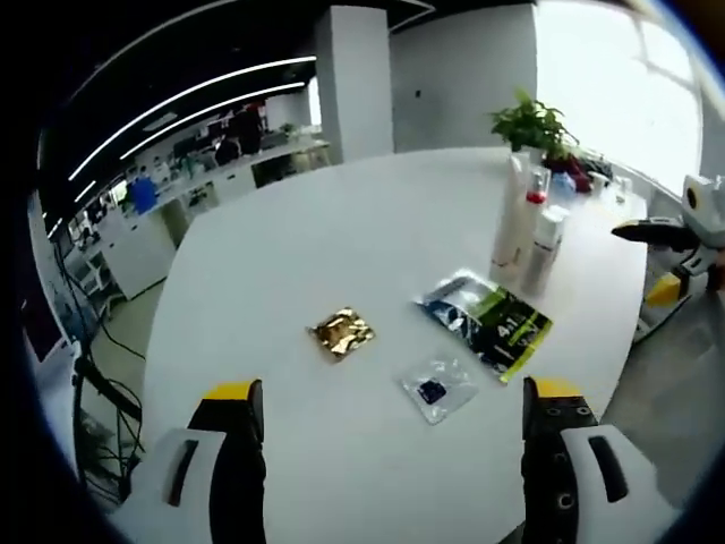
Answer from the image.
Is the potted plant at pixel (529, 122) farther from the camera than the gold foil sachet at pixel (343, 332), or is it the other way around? the potted plant
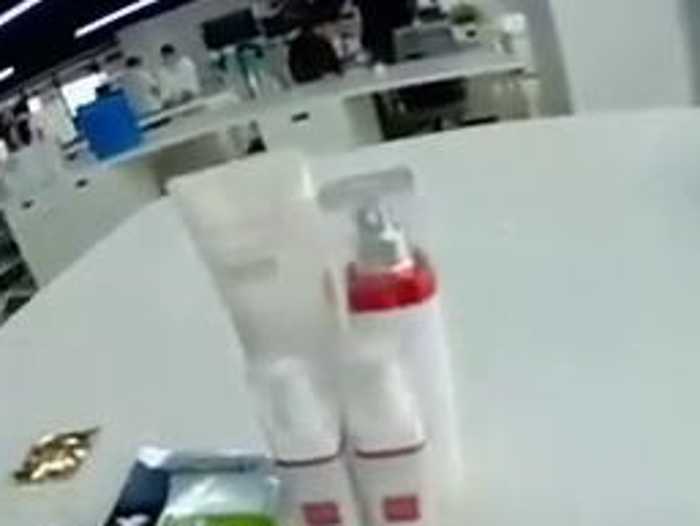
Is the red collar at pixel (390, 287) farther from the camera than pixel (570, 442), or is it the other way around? pixel (570, 442)
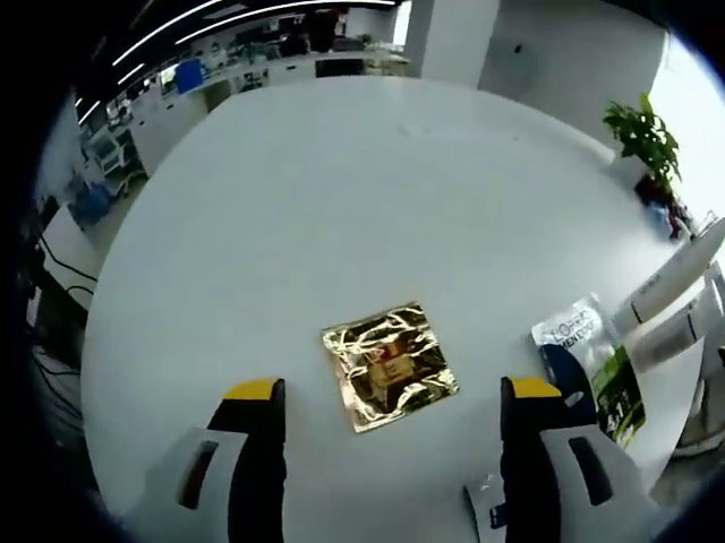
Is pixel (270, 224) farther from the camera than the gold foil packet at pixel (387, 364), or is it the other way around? pixel (270, 224)
